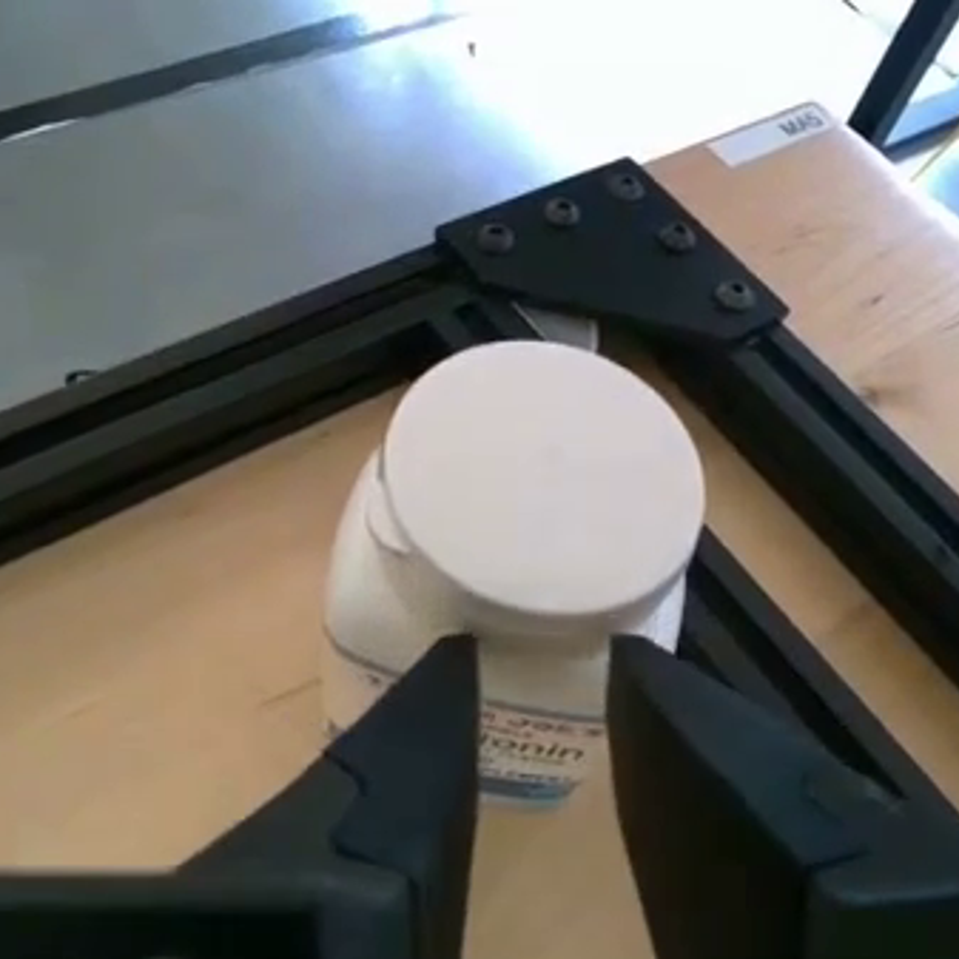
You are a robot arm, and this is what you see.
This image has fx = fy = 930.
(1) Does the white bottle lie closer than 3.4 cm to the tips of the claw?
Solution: yes
